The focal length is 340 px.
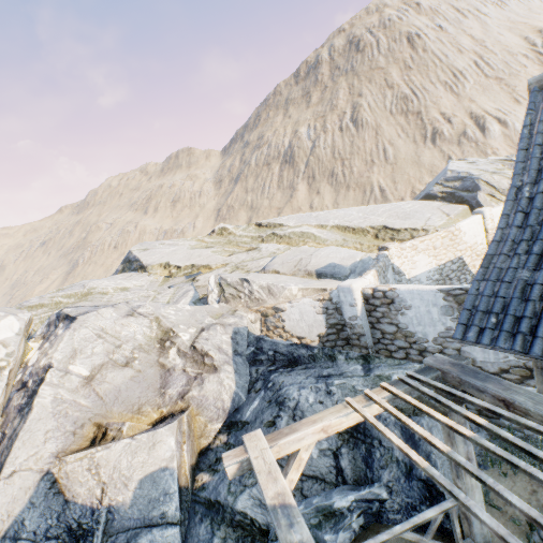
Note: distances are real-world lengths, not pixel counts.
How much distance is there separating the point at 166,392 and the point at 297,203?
5276 cm

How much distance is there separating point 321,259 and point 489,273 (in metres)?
10.3

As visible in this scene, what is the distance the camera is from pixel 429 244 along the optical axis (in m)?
16.1

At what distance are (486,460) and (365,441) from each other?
230 centimetres

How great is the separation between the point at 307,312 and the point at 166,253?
38.1 feet

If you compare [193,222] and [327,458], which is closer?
[327,458]

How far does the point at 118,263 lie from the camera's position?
233ft

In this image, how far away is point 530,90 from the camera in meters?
5.22

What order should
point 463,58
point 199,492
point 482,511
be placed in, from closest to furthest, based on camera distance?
1. point 482,511
2. point 199,492
3. point 463,58

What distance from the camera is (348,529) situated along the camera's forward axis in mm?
5693

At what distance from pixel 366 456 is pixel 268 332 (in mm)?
5714

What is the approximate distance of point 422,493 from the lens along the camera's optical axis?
5.81 meters

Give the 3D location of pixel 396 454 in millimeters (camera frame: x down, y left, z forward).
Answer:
(3446, -2337, 6324)

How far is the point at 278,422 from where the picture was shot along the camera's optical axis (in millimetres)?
7062

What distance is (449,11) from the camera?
72051mm

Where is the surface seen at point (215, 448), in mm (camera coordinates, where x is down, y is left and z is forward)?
(3921, 1256, 7364)

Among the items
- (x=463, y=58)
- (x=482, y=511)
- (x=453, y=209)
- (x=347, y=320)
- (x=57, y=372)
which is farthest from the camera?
(x=463, y=58)

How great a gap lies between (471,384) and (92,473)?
6.86 m

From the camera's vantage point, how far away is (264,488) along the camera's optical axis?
3.30m

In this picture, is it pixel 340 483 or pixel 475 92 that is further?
pixel 475 92

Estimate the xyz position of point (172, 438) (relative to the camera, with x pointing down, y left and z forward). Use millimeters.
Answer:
(3379, 2011, 6701)

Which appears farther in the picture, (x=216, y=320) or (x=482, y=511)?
(x=216, y=320)

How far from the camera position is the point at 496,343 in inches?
160
